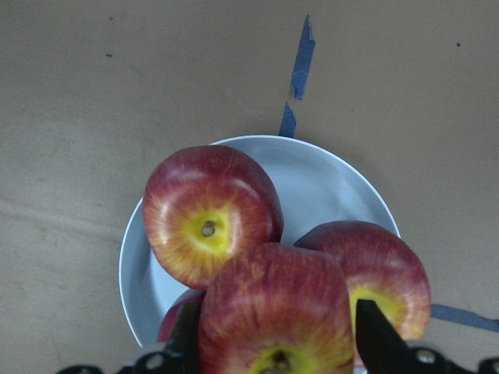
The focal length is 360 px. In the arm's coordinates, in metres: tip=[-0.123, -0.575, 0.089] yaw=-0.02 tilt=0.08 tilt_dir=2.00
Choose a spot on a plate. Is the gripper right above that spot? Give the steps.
Plate: at (321, 190)
Spot straight below the gripper: (278, 318)
Offset right in the image ≈ 0.032 m
Offset up in the image ≈ 0.054 m
Image right, in the arm's axes = (cos(yaw), sin(yaw)) = (cos(-0.02), sin(-0.02)) = (1.000, -0.020)
Image up, in the arm's axes = (-sin(yaw), cos(yaw)) = (0.020, 1.000)
Move = offset right * image right + offset up * image up = 0.032 * (1.000, -0.020) + 0.054 * (0.020, 1.000) = (0.033, 0.053) m
Target = tip + move = (-0.123, -0.575) + (0.033, 0.053) = (-0.090, -0.522) m
Distance to move = sqrt(0.033^2 + 0.053^2) = 0.062 m
Lined up (within 0.02 m)? 0.062 >= 0.02, so no
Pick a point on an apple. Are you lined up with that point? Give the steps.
Apple: at (212, 206)
Spot straight below the gripper: (278, 318)
Offset right in the image ≈ -0.031 m
Offset up in the image ≈ 0.049 m
Image right, in the arm's axes = (cos(yaw), sin(yaw)) = (cos(-0.02), sin(-0.02)) = (1.000, -0.020)
Image up, in the arm's axes = (-sin(yaw), cos(yaw)) = (0.020, 1.000)
Move = offset right * image right + offset up * image up = -0.031 * (1.000, -0.020) + 0.049 * (0.020, 1.000) = (-0.030, 0.050) m
Target = tip + move = (-0.123, -0.575) + (-0.030, 0.050) = (-0.153, -0.525) m
Distance to move = sqrt((-0.030)^2 + 0.050^2) = 0.058 m
Lined up (within 0.02 m)? 0.058 >= 0.02, so no
